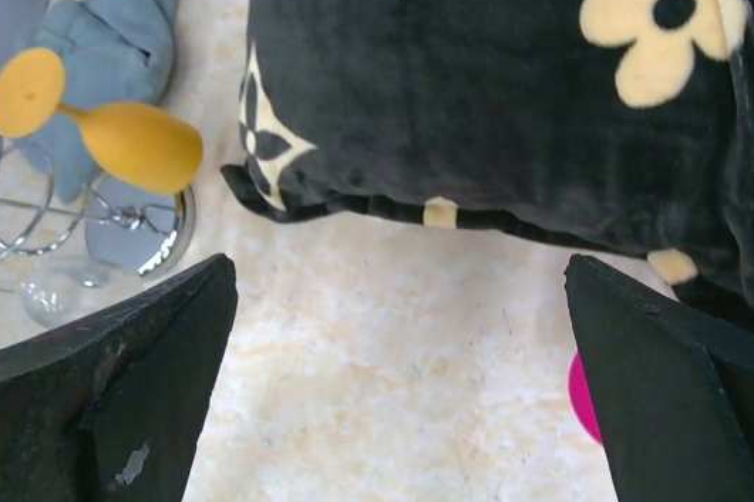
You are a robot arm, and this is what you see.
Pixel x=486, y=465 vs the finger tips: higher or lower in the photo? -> Lower
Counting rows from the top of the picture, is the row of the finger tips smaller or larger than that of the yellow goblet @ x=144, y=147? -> Larger
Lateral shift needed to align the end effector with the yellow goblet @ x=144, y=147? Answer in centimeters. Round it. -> 25 centimeters left
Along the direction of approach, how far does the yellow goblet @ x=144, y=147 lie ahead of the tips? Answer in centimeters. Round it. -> Around 28 centimeters
